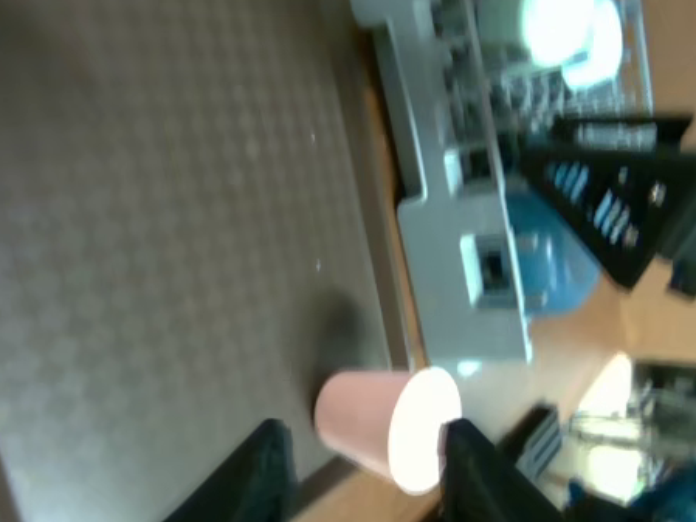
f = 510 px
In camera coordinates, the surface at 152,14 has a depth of 29 centimeters.
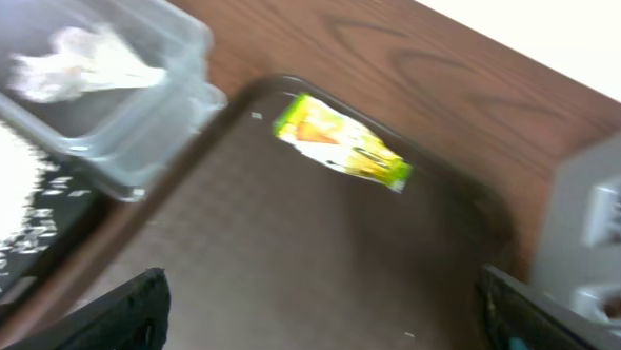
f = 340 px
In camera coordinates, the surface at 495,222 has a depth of 33 centimeters.
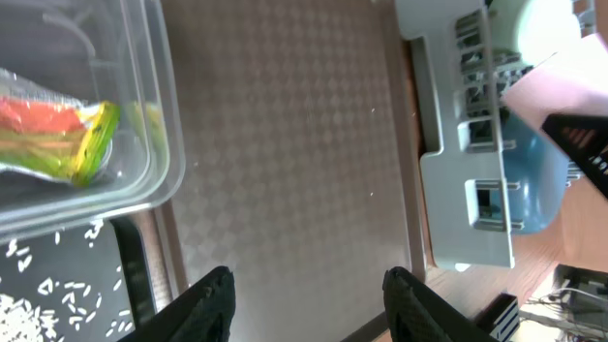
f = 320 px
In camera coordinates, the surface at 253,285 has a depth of 27 centimeters.
